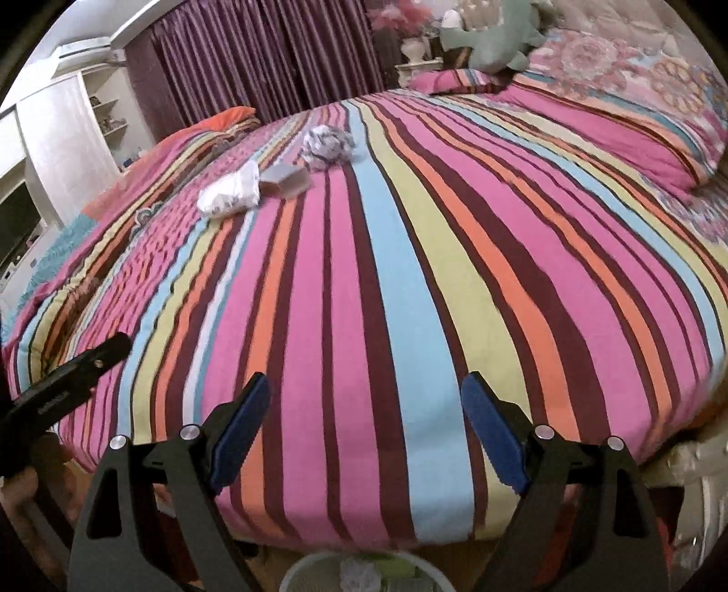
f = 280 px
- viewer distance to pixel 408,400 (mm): 137
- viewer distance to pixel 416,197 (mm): 267
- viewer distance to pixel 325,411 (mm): 142
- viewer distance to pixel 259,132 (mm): 1064
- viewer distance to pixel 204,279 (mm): 262
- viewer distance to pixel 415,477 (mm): 114
